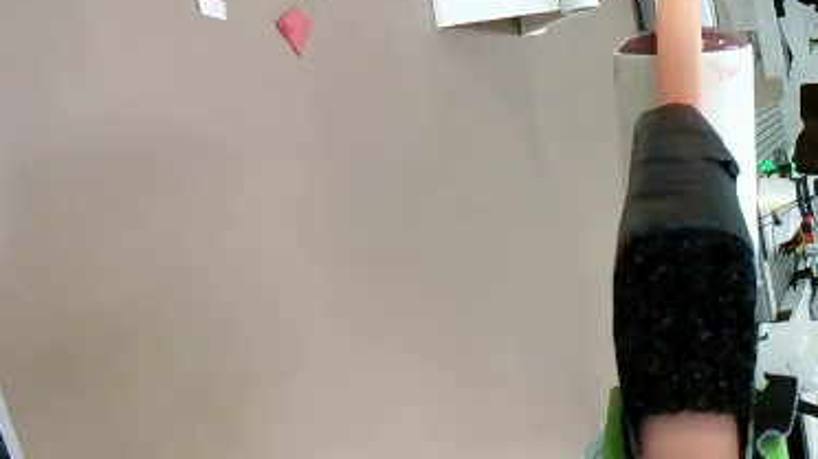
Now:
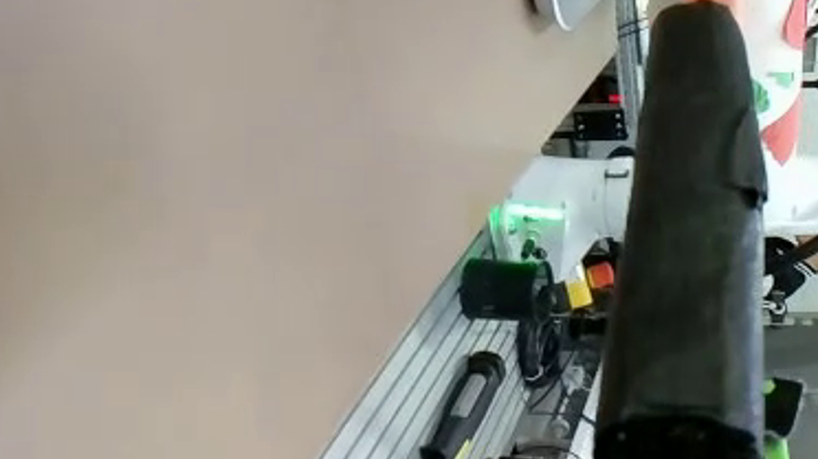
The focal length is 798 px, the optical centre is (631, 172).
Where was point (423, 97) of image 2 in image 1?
[599, 247]
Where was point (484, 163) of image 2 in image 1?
hidden
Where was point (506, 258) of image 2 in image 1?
hidden
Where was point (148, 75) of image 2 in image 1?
[418, 190]
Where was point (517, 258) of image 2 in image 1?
hidden
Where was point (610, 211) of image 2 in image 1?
hidden
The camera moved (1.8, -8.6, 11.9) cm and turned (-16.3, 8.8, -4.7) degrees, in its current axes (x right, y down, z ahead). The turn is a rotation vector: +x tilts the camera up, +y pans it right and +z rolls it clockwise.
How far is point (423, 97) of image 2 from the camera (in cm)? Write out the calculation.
Match in image 1: (599, 247)
Lens distortion: small
Without the rotation = (599, 247) rotated by (16.3, -8.8, 4.7) degrees = (476, 9)
Disparity in y = 9 - 97 = -88 px
Pixels from centre = 9 - 172 = -163 px
Depth = (focal length * move down - pixels from centre * move ahead) / disparity = (798 * (-8.6) - (-163) * 11.9) / (-88) = (-6862.8 - (-1939.7)) / (-88) = -4923.1 / (-88) = 55.9 cm
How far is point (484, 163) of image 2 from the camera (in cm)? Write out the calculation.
Match in image 1: hidden, so can't triangulate
Depth by eye ~ 68.9 cm
